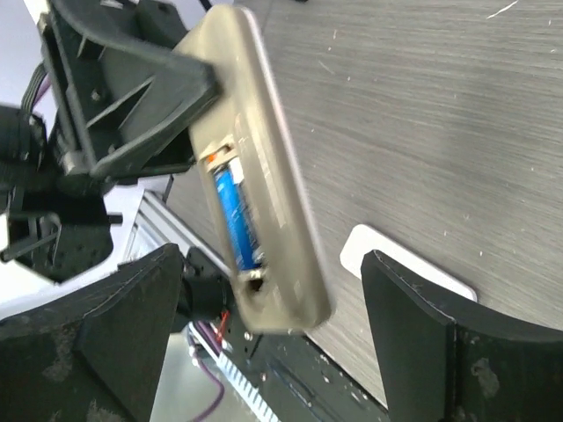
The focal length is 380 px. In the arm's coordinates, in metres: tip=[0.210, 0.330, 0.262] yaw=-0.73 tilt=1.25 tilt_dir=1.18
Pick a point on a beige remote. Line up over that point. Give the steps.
Beige remote: at (255, 168)
Going straight down, the gripper lands at: (270, 255)
Error right in the image ≈ 0.006 m (measured parallel to the ground, though from here the point appears left of the landing spot)
Error up in the image ≈ 0.031 m
Image right, in the arm's axes = (cos(yaw), sin(yaw)) = (cos(-0.73), sin(-0.73)) = (0.745, -0.667)
Image up, in the arm's axes = (-sin(yaw), cos(yaw)) = (0.667, 0.745)
Move = error right × image right + error up × image up = 0.006 × (0.745, -0.667) + 0.031 × (0.667, 0.745) = (0.025, 0.019) m
New position = tip + move = (0.210, 0.330) + (0.025, 0.019) = (0.235, 0.349) m
Length of the move = √(0.025² + 0.019²) = 0.031 m
Already lined up (within 0.02 m)? 0.031 ≥ 0.02, so no
